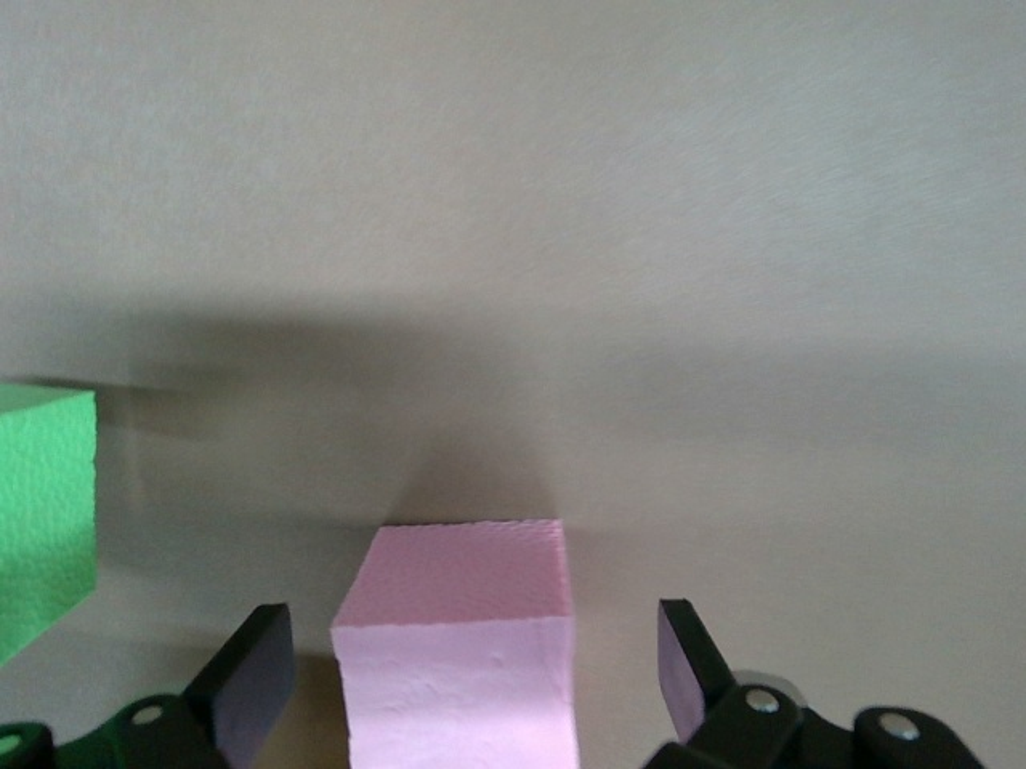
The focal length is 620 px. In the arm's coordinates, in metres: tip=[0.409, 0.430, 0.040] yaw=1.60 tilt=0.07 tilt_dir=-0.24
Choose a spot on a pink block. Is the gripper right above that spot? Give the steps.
Pink block: at (460, 585)
Spot straight below the gripper: (475, 612)
Offset right in the image ≈ -0.004 m
Offset up in the image ≈ 0.006 m
Image right, in the arm's axes = (cos(yaw), sin(yaw)) = (cos(1.60), sin(1.60)) = (-0.029, 1.000)
Image up, in the arm's axes = (-sin(yaw), cos(yaw)) = (-1.000, -0.029)
Move = offset right * image right + offset up * image up = -0.004 * (-0.029, 1.000) + 0.006 * (-1.000, -0.029) = (-0.006, -0.004) m
New position = tip + move = (0.409, 0.430) + (-0.006, -0.004) = (0.403, 0.426) m
Length of the move = sqrt((-0.006)^2 + (-0.004)^2) = 0.007 m
Lined up (within 0.02 m)? 0.007 < 0.02, so yes
